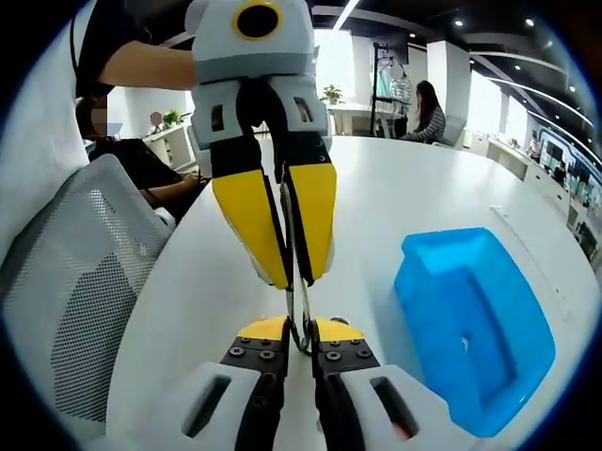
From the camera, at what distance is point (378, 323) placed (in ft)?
0.452

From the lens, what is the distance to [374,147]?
20.03 inches

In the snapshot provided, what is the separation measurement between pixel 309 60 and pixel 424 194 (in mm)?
291

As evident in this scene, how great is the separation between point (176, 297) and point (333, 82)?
4167 mm

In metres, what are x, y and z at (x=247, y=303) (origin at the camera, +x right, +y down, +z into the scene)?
(-0.047, 0.064, 0.158)

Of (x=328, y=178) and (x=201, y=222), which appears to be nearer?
(x=328, y=178)

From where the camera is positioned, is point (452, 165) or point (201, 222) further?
point (452, 165)

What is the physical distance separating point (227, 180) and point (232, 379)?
0.074m

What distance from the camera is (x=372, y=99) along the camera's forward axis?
141.3cm

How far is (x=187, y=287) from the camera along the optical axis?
0.558 ft

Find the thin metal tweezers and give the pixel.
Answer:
(305, 303)

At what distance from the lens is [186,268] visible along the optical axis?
19.0cm

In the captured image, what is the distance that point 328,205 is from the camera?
80 mm

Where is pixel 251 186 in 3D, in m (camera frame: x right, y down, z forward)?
(-0.020, -0.017, 0.075)

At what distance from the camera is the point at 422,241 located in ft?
0.455

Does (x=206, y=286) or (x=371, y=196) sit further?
(x=371, y=196)

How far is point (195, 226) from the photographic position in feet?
0.814

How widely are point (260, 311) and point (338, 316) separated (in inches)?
2.51
